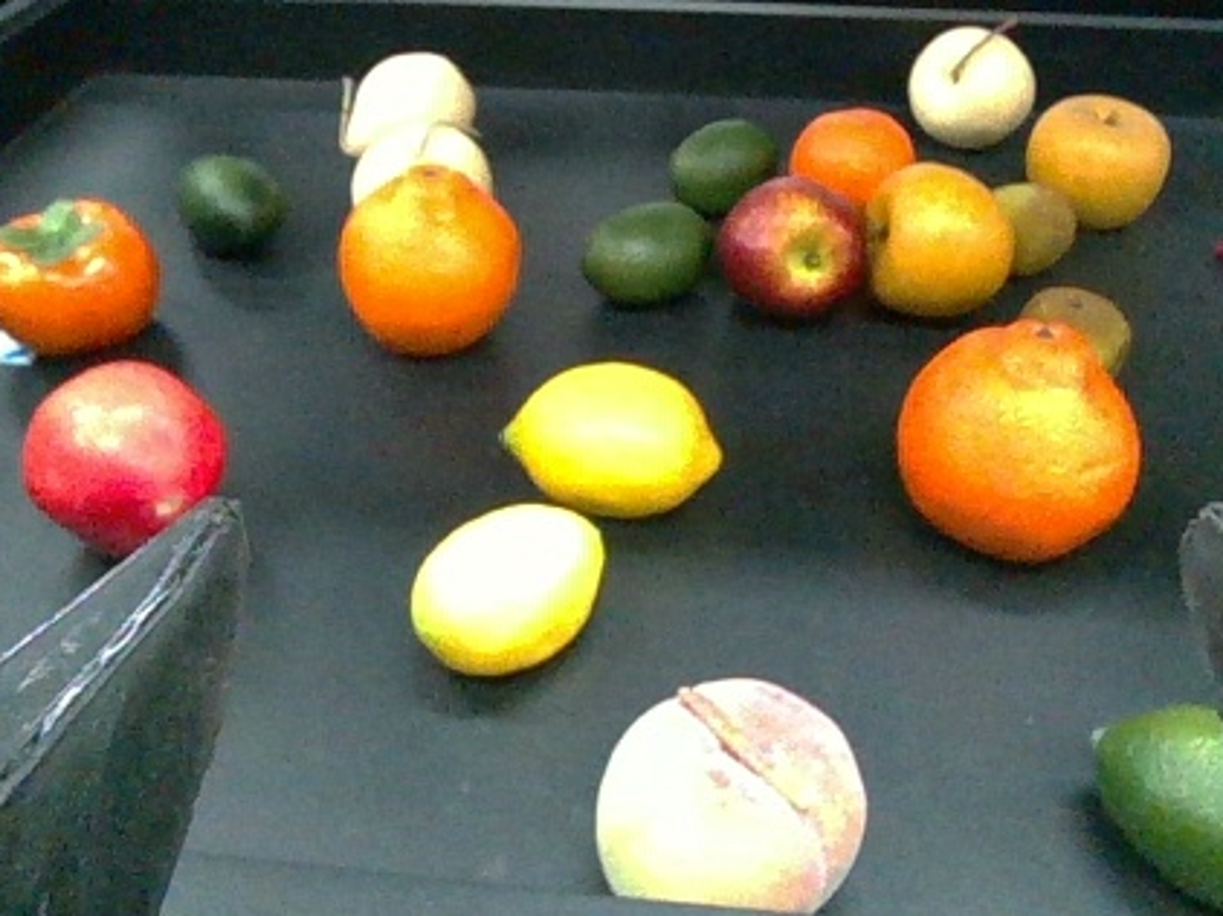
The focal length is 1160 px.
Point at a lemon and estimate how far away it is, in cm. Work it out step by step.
Pixel: (612, 439)
Edge pixels: (558, 374), (673, 508)
Apparent span = sqrt((673 - 558)**2 + (508 - 374)**2) = 177 px
Real span ~ 8.2 cm
Depth = focal length * real span / apparent span = 1160 * 8.2 / 177 = 53.7 cm
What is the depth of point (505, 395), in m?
0.618
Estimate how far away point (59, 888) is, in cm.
7.3
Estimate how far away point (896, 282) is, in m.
0.652
